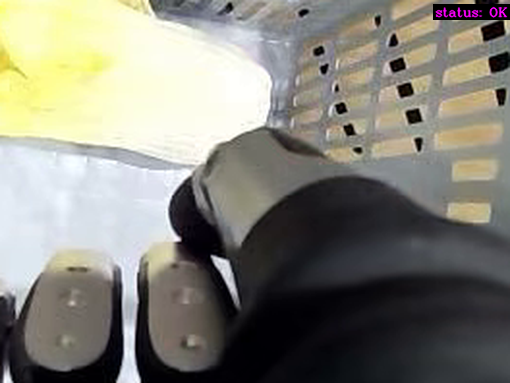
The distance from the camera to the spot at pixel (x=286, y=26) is 0.380m.
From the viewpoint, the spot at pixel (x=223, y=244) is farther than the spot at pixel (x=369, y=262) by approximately 0.031m.
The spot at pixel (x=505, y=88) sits 0.263m from the camera.
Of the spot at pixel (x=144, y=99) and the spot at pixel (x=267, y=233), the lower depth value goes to the spot at pixel (x=267, y=233).
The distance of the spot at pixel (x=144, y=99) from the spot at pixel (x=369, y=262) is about 0.312m.
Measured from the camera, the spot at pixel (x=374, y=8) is 0.337m away.
